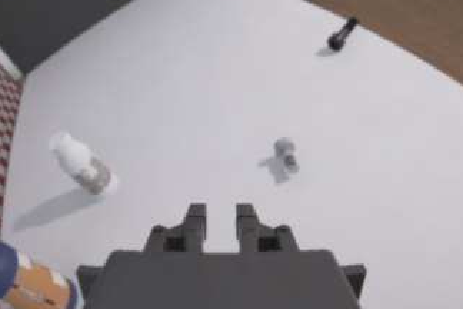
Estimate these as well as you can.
Input: Move the jaws to point at the bottle @ (15, 279): how far each way, in m?
Output: left: 0.201 meters, down: 0.107 meters
Input: left/right distance from the fingertips to the bottle @ (83, 166)
In m, please.
Output: left: 0.166 meters
Input: How much higher or lower than the tool line is the bolt @ (339, 39), as seen by the wrist camera, in m?
Output: up: 0.116 meters
